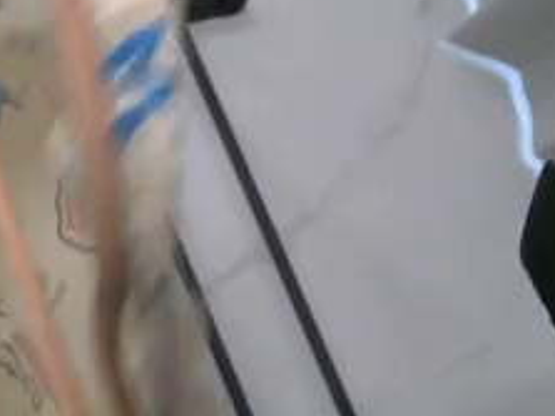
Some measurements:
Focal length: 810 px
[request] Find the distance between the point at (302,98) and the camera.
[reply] 50.0in.
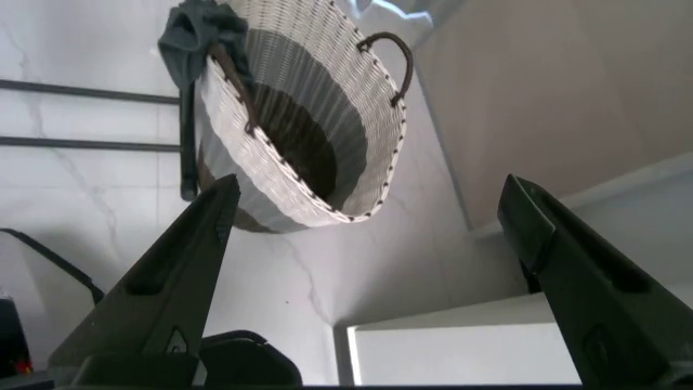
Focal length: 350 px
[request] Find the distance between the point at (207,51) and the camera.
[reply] 19.8in.
